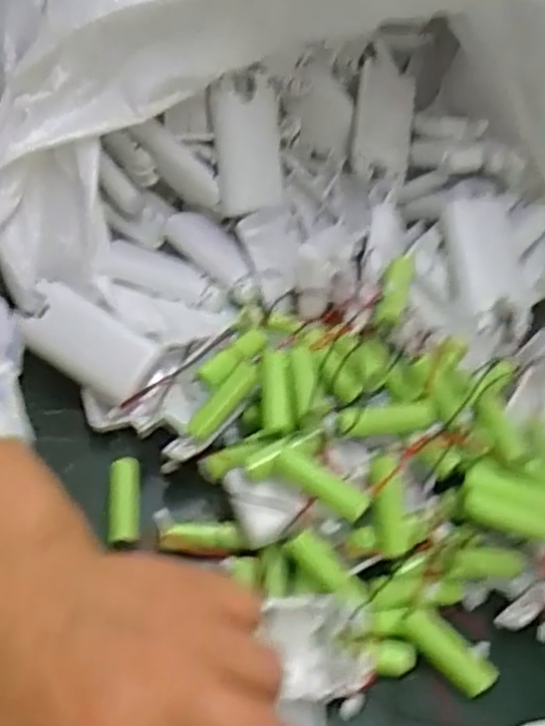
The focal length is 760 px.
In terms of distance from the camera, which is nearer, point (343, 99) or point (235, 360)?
point (235, 360)

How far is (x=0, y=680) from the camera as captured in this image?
26.5 cm

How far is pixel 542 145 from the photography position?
0.531m

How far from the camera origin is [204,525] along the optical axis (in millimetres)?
400

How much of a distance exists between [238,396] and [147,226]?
7.07 inches

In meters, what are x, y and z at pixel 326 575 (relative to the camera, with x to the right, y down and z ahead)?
(0.026, 0.105, 0.371)

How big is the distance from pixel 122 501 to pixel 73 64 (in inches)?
9.94

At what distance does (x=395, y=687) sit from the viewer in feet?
1.196

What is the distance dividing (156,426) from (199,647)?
0.163m

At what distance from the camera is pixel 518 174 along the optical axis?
1.806 ft

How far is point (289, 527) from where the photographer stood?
37.8cm

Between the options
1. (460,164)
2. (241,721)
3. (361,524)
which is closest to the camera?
(241,721)

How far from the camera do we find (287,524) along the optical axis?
0.377m

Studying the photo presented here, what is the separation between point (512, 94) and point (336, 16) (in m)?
0.130

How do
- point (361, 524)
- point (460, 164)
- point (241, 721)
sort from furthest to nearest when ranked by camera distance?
point (460, 164)
point (361, 524)
point (241, 721)

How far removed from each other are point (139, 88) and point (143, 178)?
78mm

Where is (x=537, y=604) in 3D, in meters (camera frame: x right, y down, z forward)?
(0.130, 0.120, 0.378)

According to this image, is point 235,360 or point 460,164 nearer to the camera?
point 235,360

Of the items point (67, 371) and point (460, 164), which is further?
point (460, 164)

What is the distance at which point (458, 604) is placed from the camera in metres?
0.391

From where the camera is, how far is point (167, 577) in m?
0.294

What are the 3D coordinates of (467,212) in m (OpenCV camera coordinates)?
(0.128, -0.099, 0.514)

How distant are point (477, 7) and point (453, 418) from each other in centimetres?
24.9
